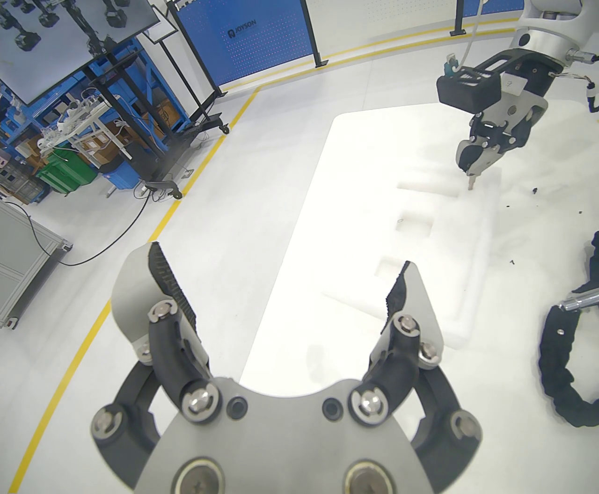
Q1. How far away does the large screen at (x=70, y=43) sit from the point where this was shot (metres)? Digits only.
A1. 1.16

Q2. In this picture, how far from the camera is the green crate at (x=65, y=171) (metres)? Digits only.
A2. 2.96

Q3. Say whether the point at (x=465, y=131) sits closer to the lens than the white rounded-corner tabletop at (x=293, y=309) does. Answer yes or no.
A3. no

